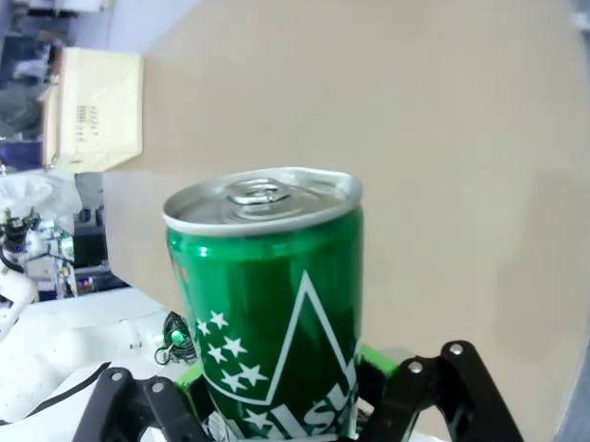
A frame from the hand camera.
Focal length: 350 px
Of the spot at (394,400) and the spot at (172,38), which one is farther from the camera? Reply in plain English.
The spot at (172,38), I'd say.
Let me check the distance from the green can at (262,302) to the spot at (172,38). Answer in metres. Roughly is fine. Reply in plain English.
Approximately 0.72 m.
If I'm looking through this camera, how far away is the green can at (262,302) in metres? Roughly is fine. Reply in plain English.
About 0.08 m from the camera.
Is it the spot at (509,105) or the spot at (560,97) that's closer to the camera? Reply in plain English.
The spot at (560,97) is closer to the camera.
